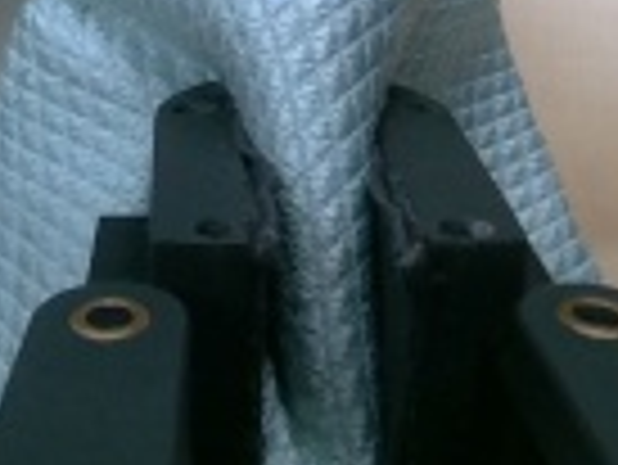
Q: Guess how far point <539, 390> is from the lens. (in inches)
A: It's 2.8 inches away.
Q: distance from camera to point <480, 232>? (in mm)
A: It's 80 millimetres away.
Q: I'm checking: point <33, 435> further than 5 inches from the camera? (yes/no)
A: No
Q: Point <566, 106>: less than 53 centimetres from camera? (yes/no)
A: Yes
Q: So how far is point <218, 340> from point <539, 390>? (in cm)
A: ~2.5 centimetres
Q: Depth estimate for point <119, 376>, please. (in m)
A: Roughly 0.067 metres.
